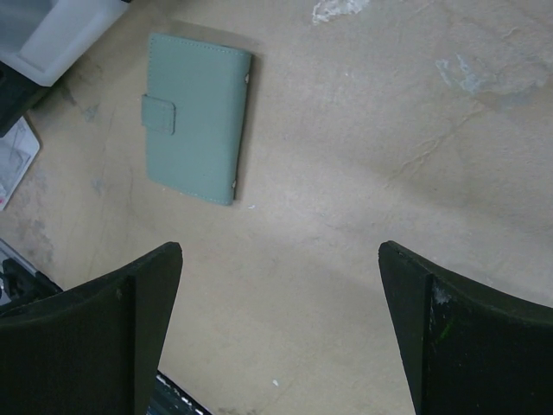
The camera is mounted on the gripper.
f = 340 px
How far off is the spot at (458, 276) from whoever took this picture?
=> 0.101 metres.
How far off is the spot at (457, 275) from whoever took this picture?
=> 0.102 metres.
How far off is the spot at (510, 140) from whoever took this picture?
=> 0.160 metres.
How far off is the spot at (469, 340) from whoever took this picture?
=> 0.078 metres.
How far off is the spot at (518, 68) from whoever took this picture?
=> 0.151 metres.
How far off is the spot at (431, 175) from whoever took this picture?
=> 0.181 metres.
